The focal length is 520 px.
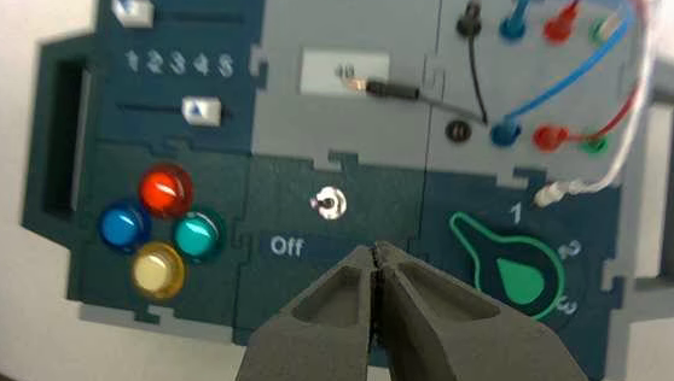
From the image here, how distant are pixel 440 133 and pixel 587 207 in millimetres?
85

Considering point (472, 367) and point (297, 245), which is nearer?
point (472, 367)

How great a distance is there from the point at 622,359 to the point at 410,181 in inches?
5.54

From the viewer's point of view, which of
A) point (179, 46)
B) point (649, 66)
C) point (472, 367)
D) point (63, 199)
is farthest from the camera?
point (63, 199)

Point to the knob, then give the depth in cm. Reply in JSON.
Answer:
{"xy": [521, 274], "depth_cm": 24.9}

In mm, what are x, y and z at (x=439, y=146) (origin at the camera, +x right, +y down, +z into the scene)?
(55, -24, 275)

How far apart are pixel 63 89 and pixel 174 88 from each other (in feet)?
0.25

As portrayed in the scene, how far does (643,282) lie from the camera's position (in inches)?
10.54

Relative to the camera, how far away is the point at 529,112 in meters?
0.27

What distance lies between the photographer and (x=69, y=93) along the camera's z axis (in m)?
0.32

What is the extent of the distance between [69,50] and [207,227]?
5.60 inches

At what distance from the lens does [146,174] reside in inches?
11.98

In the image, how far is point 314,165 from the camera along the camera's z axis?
288 millimetres

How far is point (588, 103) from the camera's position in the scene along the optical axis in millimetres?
261

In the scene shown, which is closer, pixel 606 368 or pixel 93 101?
pixel 606 368

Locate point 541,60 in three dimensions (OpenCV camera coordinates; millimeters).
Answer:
(108, -68, 265)

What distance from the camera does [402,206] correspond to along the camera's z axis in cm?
27.9

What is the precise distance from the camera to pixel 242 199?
29.6 centimetres
